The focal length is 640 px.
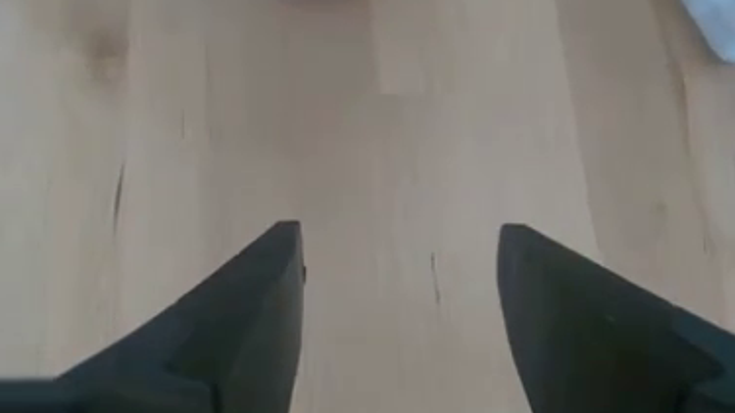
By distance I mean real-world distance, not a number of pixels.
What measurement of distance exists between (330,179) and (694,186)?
169 millimetres

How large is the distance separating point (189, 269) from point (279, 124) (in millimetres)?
88

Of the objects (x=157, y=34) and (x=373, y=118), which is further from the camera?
(x=157, y=34)

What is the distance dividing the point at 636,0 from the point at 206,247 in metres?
0.248

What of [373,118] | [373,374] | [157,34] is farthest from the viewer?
[157,34]

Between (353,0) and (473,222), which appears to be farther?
(353,0)

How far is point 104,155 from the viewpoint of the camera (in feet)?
1.129

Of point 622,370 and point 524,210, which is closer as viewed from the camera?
point 622,370

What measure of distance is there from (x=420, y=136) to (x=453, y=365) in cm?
11.0

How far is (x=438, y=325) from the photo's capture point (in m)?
0.300

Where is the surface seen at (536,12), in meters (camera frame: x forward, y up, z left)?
(0.323, 0.099, -0.086)

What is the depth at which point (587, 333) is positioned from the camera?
77mm

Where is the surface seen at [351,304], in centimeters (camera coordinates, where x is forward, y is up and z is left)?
(30.8, -4.6, 0.8)

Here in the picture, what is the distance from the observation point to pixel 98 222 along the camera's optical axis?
1.103ft

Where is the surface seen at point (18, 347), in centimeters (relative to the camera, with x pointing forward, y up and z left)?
(32.9, -7.4, 18.2)

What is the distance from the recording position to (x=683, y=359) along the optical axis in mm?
65

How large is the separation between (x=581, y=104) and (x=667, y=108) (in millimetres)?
39

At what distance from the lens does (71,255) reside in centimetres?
33.5

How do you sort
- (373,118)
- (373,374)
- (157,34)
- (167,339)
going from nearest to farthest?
(167,339) < (373,374) < (373,118) < (157,34)

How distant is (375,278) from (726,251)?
15.5cm

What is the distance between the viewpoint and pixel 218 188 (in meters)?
0.330

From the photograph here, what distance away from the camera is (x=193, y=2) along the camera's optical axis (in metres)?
0.356

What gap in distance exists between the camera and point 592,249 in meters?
0.296
